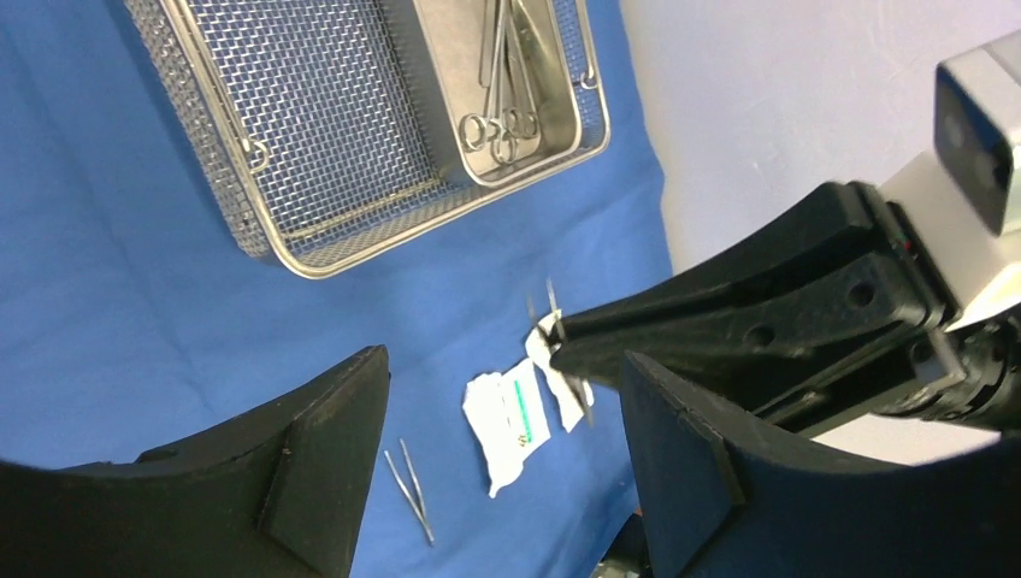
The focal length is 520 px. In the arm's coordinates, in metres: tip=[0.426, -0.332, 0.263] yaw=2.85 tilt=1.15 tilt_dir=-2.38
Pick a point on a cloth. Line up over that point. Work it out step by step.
Cloth: pixel (164, 331)
Going straight down, the gripper lands at: (216, 335)
Gap right in the picture ≈ -0.027 m
Gap up in the picture ≈ 0.003 m
Picture right, in the arm's axes = (cos(yaw), sin(yaw)) = (cos(2.85), sin(2.85)) = (-0.958, 0.287)
Picture up, in the arm's axes = (-sin(yaw), cos(yaw)) = (-0.287, -0.958)
Move = gap right × picture right + gap up × picture up = -0.027 × (-0.958, 0.287) + 0.003 × (-0.287, -0.958) = (0.025, -0.011) m
Target = tip + move = (0.426, -0.332) + (0.025, -0.011) = (0.451, -0.343) m
Distance to move = √(0.025² + (-0.011)²) = 0.027 m
Lined up before moving (within 0.02 m)? 0.027 ≥ 0.02, so no
